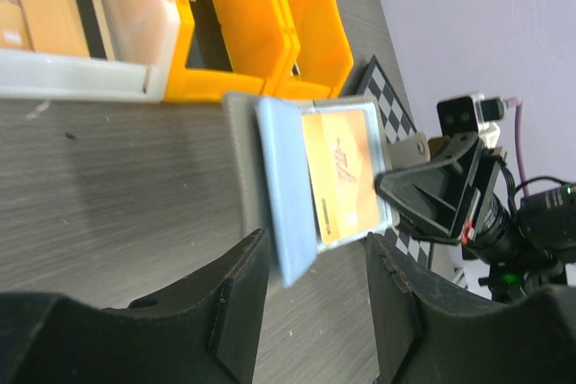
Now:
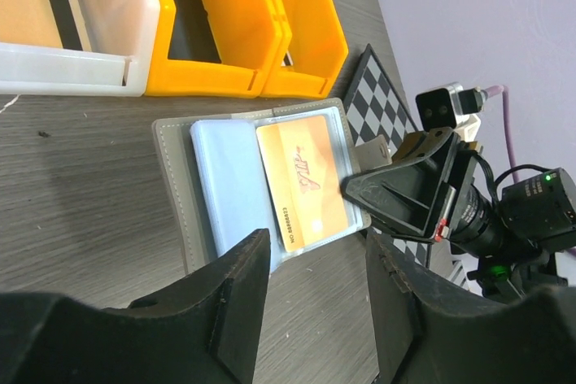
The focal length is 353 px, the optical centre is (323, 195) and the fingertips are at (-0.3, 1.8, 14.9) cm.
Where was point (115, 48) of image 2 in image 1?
[137, 57]
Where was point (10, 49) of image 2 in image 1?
[45, 58]
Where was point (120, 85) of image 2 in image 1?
[141, 91]
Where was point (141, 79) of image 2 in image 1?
[160, 86]
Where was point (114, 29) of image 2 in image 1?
[136, 40]
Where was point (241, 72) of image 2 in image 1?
[251, 81]
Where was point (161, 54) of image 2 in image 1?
[179, 63]
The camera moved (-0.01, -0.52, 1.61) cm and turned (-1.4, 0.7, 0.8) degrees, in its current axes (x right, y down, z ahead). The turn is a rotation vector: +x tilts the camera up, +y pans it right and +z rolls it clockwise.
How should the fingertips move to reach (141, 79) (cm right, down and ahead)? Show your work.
In image 1: (160, 86)
Lens distortion: small
Corrected for the turn = (160, 86) rotated by (1.4, -0.7, -0.8) degrees = (152, 78)
Parallax in x = 152 - 141 = 11 px
Pixels from centre = 152 - 323 = -171 px
Depth = (focal length · move right - pixels from centre · move ahead) / parallax = (353 · (-0.01) - (-171) · 1.61) / 11 = (-3.53 - (-275.31)) / 11 = 271.78 / 11 = 24.7 cm
Right of the camera ≈ -12.9 cm
Down from the camera ≈ -8.2 cm
Offset = (right, down, depth) - fingertips = (-12.9, -8.2, 24.7) - (-0.3, 1.8, 14.9) = (-12.6, -10.0, 9.8) cm
Would the fingertips close on that exact spot? no
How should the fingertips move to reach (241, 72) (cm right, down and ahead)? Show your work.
In image 1: (251, 81)
Lens distortion: small
Corrected for the turn = (251, 81) rotated by (1.4, -0.7, -0.8) degrees = (244, 72)
Parallax in x = 244 - 241 = 3 px, too small to triangulate
Depth ≈ 32.1 cm
Right of the camera = (x - centre x) · depth / focal length = (241 - 323) · 32.1 / 353 = -7.5 cm
Down from the camera = (y - centre y) · depth / focal length = (72 - 195) · 32.1 / 353 = -11.2 cm
Offset = (right, down, depth) - fingertips = (-7.5, -11.2, 32.1) - (-0.3, 1.8, 14.9) = (-7.2, -13.0, 17.2) cm
Would the fingertips close on that exact spot? no
